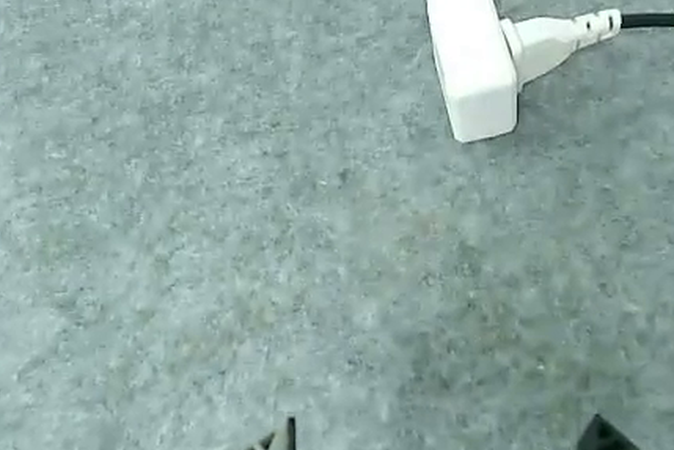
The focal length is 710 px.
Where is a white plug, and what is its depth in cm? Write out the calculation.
Location: (489, 57)
Edge pixels: (435, 62), (620, 25)
Span in the image = sqrt((620 - 435)^2 + (62 - 25)^2) = 189 px
Physical span: about 6.0 cm
Depth = focal length * physical span / span in the image = 710 * 6.0 / 189 = 22.5 cm
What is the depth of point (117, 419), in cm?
23.1
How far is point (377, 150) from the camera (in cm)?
24.4
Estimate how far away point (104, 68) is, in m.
0.272
